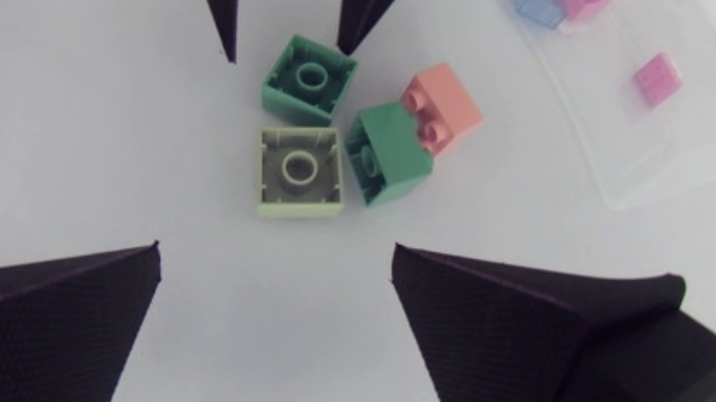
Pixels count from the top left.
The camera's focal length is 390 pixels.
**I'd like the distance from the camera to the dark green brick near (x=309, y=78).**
6 inches

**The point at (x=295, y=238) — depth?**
6 inches

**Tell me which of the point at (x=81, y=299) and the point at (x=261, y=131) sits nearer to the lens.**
the point at (x=81, y=299)

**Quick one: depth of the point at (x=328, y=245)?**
6 inches

